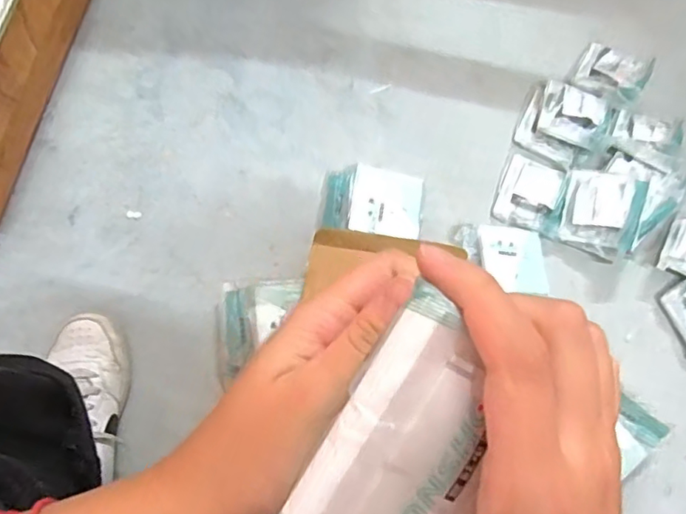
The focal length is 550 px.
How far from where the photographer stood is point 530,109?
725 mm

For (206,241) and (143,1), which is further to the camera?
(143,1)

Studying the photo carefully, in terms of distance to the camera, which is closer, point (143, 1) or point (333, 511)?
point (333, 511)

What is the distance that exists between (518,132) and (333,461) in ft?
2.189

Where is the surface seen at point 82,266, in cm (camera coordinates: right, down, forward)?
(-30.4, 1.3, 64.6)

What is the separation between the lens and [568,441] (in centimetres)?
13.9

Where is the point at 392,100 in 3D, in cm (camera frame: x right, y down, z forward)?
(6.5, -20.4, 73.1)

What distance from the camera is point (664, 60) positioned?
75.9cm

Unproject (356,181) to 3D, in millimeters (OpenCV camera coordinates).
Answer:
(17, -90, 671)

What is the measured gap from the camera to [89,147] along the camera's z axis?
69.3 cm

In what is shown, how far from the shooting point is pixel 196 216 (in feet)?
2.220

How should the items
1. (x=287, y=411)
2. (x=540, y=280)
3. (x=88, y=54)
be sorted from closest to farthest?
(x=287, y=411)
(x=540, y=280)
(x=88, y=54)

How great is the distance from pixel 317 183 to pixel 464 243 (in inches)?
7.90

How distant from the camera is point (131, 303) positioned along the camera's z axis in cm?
63.9

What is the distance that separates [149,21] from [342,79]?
0.882 feet

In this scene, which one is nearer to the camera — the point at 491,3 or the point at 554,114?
the point at 554,114

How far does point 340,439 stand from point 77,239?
2.019ft

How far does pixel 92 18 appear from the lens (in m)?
0.750

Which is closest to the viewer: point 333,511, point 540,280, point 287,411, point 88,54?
point 333,511

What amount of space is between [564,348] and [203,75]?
68.5 cm

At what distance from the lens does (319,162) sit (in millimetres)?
714

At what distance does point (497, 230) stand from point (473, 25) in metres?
0.309

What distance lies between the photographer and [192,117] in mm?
713
